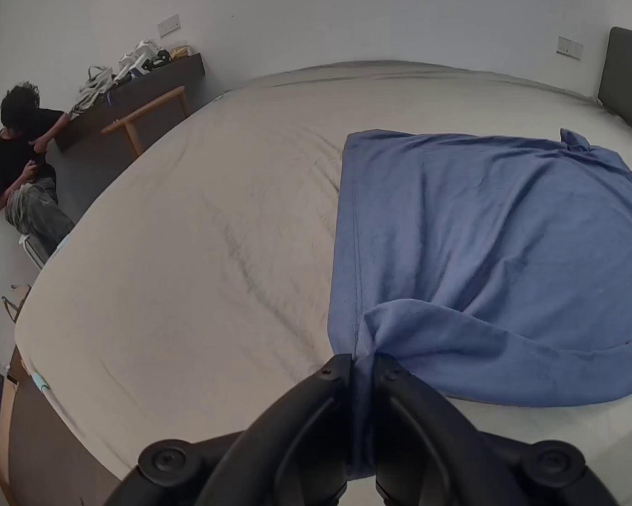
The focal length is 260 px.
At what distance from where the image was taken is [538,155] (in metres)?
0.34

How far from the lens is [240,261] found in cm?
29.8

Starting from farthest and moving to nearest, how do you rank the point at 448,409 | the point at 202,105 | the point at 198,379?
the point at 202,105, the point at 198,379, the point at 448,409

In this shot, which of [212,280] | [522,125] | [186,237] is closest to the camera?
[212,280]

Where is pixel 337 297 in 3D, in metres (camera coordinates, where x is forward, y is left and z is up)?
(0.236, -0.019, -0.041)

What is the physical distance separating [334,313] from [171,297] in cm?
20.0

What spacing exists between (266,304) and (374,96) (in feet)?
2.19

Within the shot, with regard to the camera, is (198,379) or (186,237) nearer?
(198,379)

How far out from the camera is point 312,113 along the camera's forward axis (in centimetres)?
59.8

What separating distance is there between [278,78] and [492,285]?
125.0cm

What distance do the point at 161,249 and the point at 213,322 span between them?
171mm

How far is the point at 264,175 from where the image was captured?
417 millimetres

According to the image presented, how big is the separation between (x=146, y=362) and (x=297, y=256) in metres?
0.21

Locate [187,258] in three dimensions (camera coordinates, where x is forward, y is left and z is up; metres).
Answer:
(0.320, 0.170, -0.008)

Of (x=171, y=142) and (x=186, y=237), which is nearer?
(x=186, y=237)

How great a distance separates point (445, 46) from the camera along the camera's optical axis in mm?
863

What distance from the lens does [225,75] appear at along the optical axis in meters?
1.23

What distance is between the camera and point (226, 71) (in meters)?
1.21

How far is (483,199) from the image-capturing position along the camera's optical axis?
291 mm

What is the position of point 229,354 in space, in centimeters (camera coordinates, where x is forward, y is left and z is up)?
(22.5, 8.3, -9.4)

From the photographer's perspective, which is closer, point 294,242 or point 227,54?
point 294,242

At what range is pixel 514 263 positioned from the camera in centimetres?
21.5

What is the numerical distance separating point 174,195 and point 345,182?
323mm
